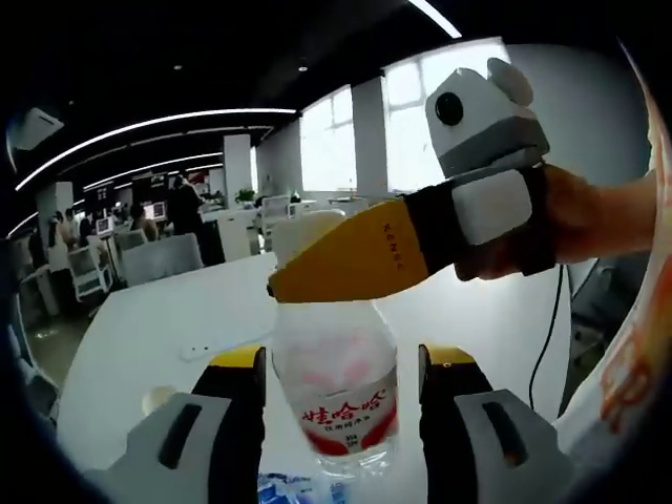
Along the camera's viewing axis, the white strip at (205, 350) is 1.3 feet out.
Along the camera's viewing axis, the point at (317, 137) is 12.5 feet out.
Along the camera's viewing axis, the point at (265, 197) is 10.1 feet out.
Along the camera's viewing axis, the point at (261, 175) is 20.1 feet out.
